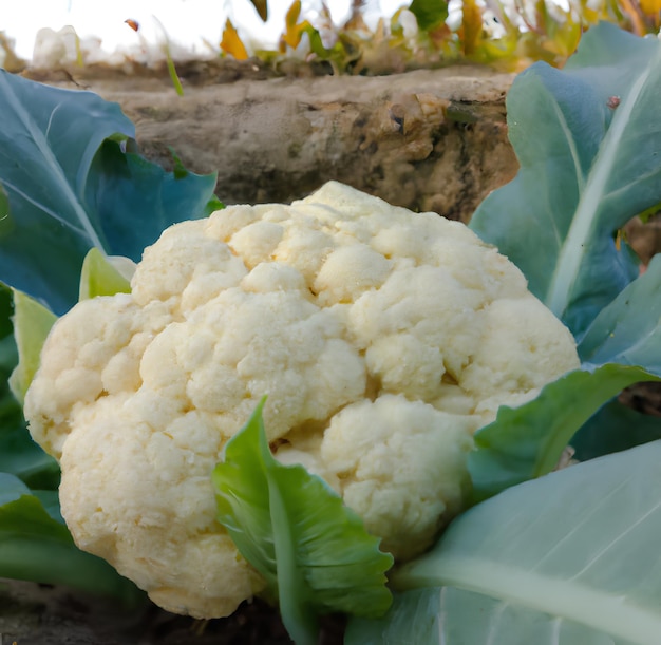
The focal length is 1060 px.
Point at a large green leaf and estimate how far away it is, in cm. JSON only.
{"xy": [544, 427], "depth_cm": 36.0}
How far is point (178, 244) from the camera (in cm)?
41.1
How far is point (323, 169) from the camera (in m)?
0.62
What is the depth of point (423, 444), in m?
0.36
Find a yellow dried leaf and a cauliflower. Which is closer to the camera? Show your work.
Yellow dried leaf: at (232, 42), depth ≈ 70.3 cm
Cauliflower: at (321, 363), depth ≈ 37.8 cm
Comparison: 37.8 < 70.3
Closer to the camera: cauliflower
